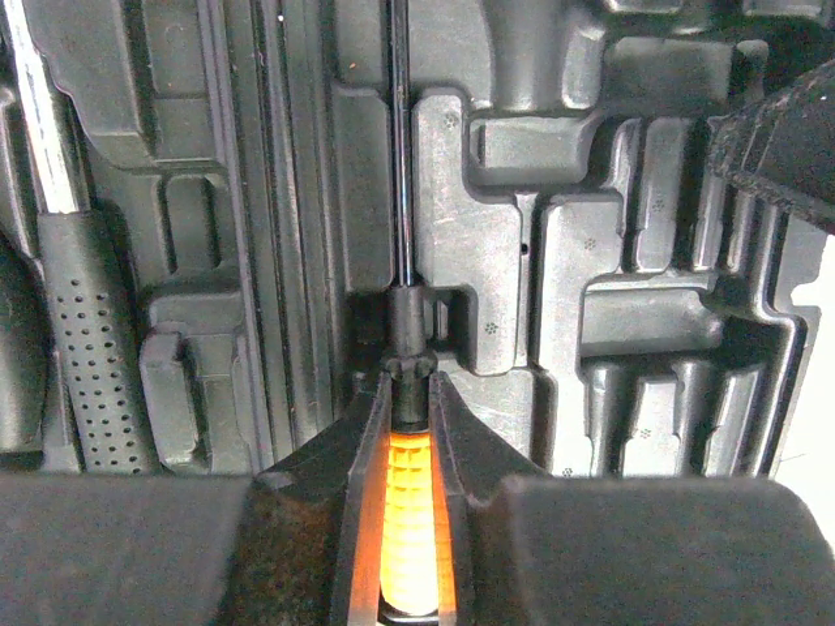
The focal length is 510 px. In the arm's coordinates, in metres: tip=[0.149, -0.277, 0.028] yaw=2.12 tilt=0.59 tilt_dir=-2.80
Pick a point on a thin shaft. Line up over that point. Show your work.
Thin shaft: pixel (395, 38)
Spot straight below the gripper: (407, 382)
Gap right in the image ≈ -0.003 m
Gap up in the image ≈ 0.091 m
Image right, in the arm's axes = (cos(yaw), sin(yaw)) = (cos(2.12), sin(2.12)) = (-0.522, 0.853)
Image up, in the arm's axes = (-sin(yaw), cos(yaw)) = (-0.853, -0.522)
Move = gap right * image right + gap up * image up = -0.003 * (-0.522, 0.853) + 0.091 * (-0.853, -0.522) = (-0.076, -0.050) m
New position = tip + move = (0.149, -0.277) + (-0.076, -0.050) = (0.073, -0.327) m
Distance to move = sqrt((-0.076)^2 + (-0.050)^2) = 0.091 m
Lined up before moving (within 0.02 m)? 0.091 >= 0.02, so no
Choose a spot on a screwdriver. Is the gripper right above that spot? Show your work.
Screwdriver: pixel (91, 316)
Spot straight below the gripper: (407, 382)
Gap right in the image ≈ -0.083 m
Gap up in the image ≈ 0.023 m
Image right, in the arm's axes = (cos(yaw), sin(yaw)) = (cos(2.12), sin(2.12)) = (-0.522, 0.853)
Image up, in the arm's axes = (-sin(yaw), cos(yaw)) = (-0.853, -0.522)
Move = gap right * image right + gap up * image up = -0.083 * (-0.522, 0.853) + 0.023 * (-0.853, -0.522) = (0.024, -0.083) m
New position = tip + move = (0.149, -0.277) + (0.024, -0.083) = (0.173, -0.360) m
Distance to move = sqrt(0.024^2 + (-0.083)^2) = 0.086 m
Lined up (within 0.02 m)? 0.086 >= 0.02, so no
